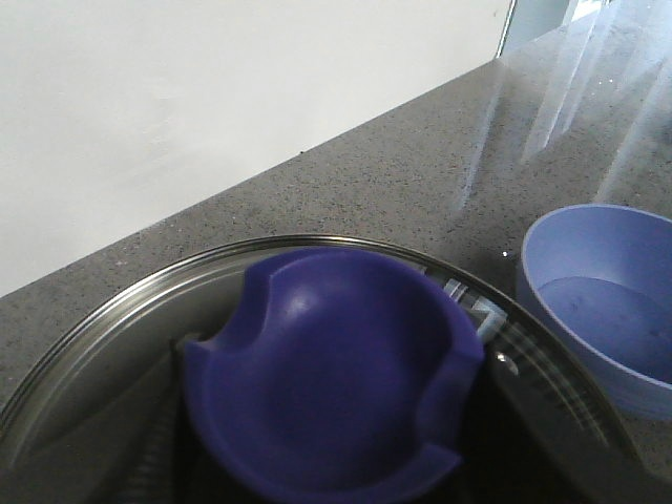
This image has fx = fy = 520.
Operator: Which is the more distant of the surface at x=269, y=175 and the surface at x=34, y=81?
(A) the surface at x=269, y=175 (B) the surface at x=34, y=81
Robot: A
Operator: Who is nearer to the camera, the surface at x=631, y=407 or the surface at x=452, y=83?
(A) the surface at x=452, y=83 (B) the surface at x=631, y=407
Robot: B
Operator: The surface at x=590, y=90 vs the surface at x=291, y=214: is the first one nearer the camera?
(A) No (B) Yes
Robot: A
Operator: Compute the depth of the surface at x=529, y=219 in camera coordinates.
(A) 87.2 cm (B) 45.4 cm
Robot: B
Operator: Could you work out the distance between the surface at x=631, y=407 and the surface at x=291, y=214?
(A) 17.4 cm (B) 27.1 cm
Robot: B
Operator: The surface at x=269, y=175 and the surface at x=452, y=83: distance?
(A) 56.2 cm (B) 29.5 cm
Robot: B
